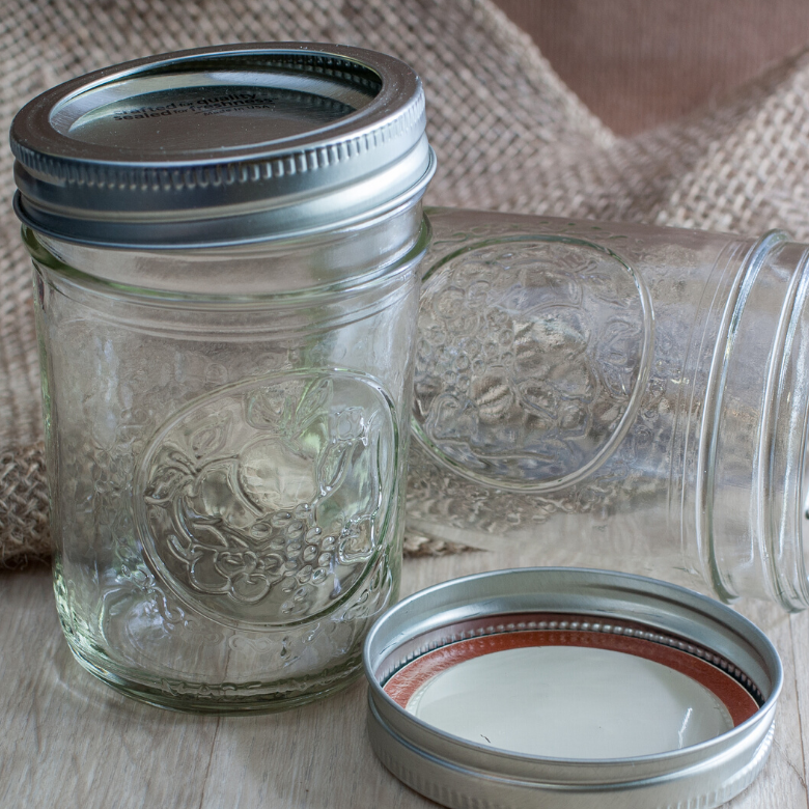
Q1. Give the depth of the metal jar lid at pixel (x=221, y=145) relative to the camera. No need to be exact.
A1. 35cm

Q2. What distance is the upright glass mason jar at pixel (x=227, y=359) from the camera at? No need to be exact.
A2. 36cm

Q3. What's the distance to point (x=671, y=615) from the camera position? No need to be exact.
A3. 39cm

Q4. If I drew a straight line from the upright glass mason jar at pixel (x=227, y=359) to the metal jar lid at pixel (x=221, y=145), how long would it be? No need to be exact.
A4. 4cm

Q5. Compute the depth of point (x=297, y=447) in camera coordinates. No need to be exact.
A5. 37cm

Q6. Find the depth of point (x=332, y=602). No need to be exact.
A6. 38cm

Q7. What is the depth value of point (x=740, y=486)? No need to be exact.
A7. 39cm

